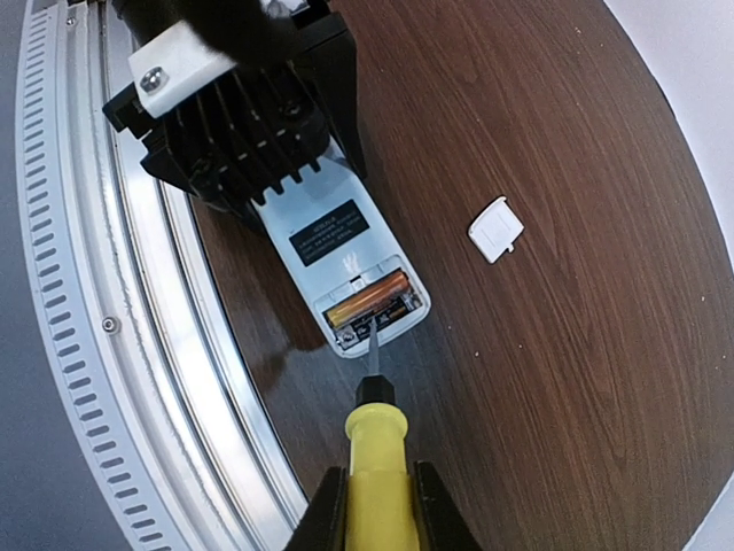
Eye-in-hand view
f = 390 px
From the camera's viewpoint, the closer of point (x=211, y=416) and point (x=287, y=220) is point (x=287, y=220).
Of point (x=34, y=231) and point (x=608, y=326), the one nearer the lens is point (x=34, y=231).
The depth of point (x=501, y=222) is 12.0 in.
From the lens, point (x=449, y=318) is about 11.0 in away.
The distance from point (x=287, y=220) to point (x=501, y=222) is 7.4 in.
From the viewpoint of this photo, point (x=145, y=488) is 7.6 in away.
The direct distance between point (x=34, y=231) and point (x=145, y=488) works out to 7.4 in.
